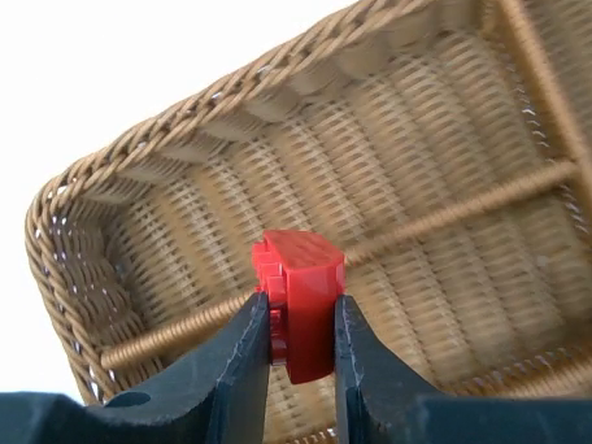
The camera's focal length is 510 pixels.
Need depth of pixel (264,123) from the camera. Give it in centimeters. Answer: The depth is 28.6 centimetres.
Work out which of pixel (431,21) and pixel (283,7) is closer to the camera. Answer: I'd say pixel (431,21).
How far away from the viewer does pixel (79,236) sit, in centimeters? Answer: Its depth is about 30.0 centimetres.
what is distance of pixel (473,252) to the camera
Give it in centimeters. Answer: Roughly 26.6 centimetres.
